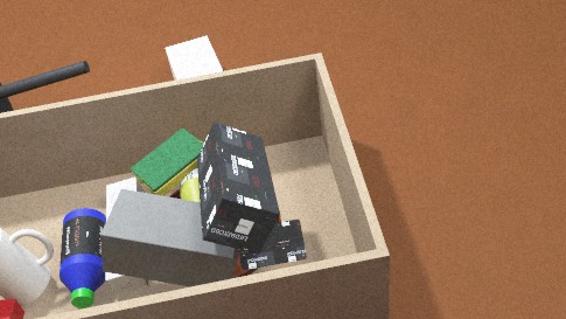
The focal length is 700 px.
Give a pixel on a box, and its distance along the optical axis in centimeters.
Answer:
[162,242], 89.3 centimeters

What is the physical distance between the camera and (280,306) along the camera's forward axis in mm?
862

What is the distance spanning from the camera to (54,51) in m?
1.474

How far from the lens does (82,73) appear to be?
1231 millimetres

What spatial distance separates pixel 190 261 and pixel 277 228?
0.120 metres

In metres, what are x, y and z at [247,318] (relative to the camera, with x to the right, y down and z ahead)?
(-0.043, 0.196, 0.868)

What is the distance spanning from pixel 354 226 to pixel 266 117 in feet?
0.853

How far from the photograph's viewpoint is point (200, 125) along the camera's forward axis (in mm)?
1151

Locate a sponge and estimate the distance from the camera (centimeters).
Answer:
[168,163], 102.6 centimeters

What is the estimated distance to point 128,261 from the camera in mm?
916

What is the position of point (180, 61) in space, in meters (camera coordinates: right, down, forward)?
(-0.188, -0.179, 1.290)

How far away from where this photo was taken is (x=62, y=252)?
3.358 ft

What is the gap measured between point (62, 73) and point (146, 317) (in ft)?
1.864

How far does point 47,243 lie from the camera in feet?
3.303

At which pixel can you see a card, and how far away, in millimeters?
(278,247), 917 millimeters

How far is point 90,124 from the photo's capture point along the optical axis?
1.112m
